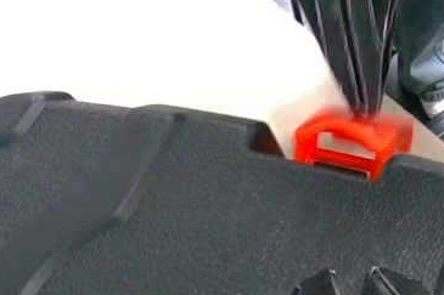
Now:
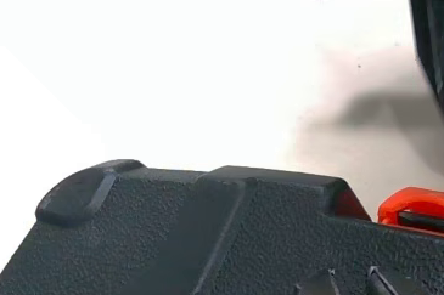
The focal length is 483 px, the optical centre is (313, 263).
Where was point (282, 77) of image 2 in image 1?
[219, 34]
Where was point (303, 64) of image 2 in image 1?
[240, 25]
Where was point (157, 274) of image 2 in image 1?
[81, 196]
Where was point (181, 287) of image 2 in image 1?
[104, 207]
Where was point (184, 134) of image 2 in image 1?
[117, 78]
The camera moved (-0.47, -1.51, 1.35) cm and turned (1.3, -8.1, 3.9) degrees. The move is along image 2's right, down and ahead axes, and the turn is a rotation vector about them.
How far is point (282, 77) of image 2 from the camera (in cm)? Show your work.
Same point in image 1: (219, 34)
Lens distortion: too large to triangulate
Depth by eye ≈ 19.9 cm
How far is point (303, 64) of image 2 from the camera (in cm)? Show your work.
Same point in image 1: (240, 25)
Lens distortion: too large to triangulate
Depth by eye ≈ 19.9 cm
